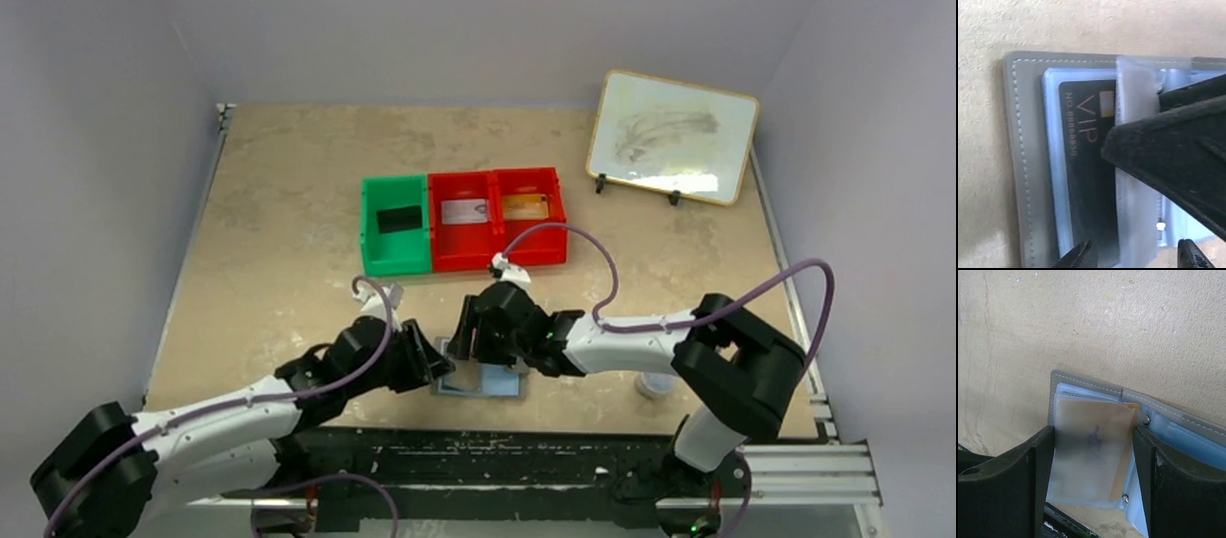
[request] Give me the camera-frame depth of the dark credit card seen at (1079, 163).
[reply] 173 millimetres.
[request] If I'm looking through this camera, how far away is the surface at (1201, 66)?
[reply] 223 millimetres.
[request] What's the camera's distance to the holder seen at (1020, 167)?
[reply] 167 millimetres.
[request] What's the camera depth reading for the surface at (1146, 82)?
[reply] 182 millimetres.
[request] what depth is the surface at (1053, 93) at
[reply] 163 millimetres.
